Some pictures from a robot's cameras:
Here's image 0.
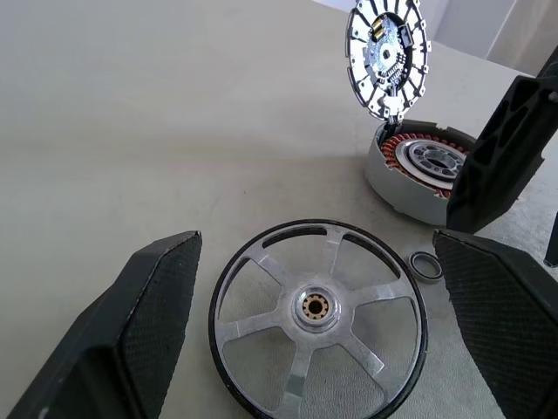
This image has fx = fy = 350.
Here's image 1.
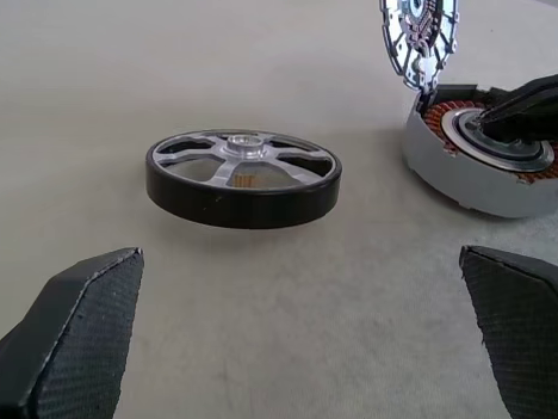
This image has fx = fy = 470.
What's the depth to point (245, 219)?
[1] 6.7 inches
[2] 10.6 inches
[1] 6.7 inches
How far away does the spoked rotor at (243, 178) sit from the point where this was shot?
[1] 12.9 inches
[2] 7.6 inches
[2] 7.6 inches
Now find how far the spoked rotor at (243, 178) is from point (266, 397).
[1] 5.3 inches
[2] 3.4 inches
[2] 3.4 inches
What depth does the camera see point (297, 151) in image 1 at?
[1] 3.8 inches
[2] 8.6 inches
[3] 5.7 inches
[2] 8.6 inches
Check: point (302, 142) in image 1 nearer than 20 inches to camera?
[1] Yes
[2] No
[1] Yes
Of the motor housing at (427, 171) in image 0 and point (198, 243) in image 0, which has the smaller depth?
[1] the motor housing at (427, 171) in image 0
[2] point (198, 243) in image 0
[2] point (198, 243) in image 0
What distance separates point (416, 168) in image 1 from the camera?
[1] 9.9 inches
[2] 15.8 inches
[1] 9.9 inches
